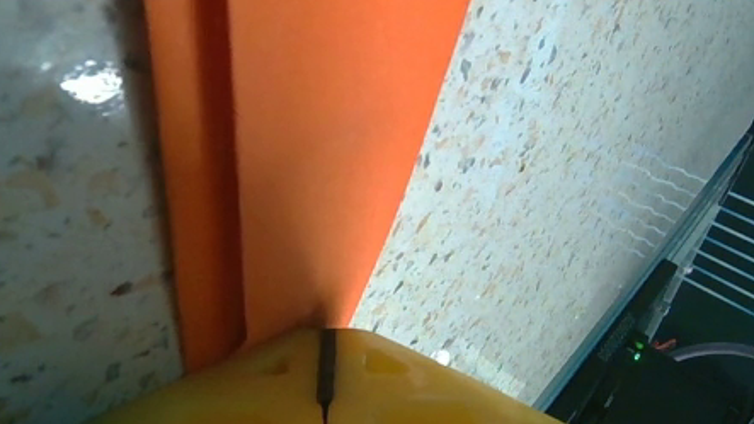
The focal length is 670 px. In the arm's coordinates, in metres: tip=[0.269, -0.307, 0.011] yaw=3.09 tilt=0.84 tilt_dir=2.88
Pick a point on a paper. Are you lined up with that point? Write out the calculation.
Paper: at (332, 5)
Going straight down, the gripper lands at: (303, 350)
Error right in the image: about 0.003 m
Error up in the image: about 0.054 m
Image right, in the arm's axes = (cos(yaw), sin(yaw)) = (cos(3.09), sin(3.09)) = (-0.999, 0.052)
Image up, in the arm's axes = (-sin(yaw), cos(yaw)) = (-0.052, -0.999)
Move = error right * image right + error up * image up = 0.003 * (-0.999, 0.052) + 0.054 * (-0.052, -0.999) = (-0.006, -0.054) m
Target = tip + move = (0.269, -0.307) + (-0.006, -0.054) = (0.263, -0.361) m
Length of the move = sqrt((-0.006)^2 + (-0.054)^2) = 0.054 m
Lined up (within 0.02 m)? 0.054 >= 0.02, so no
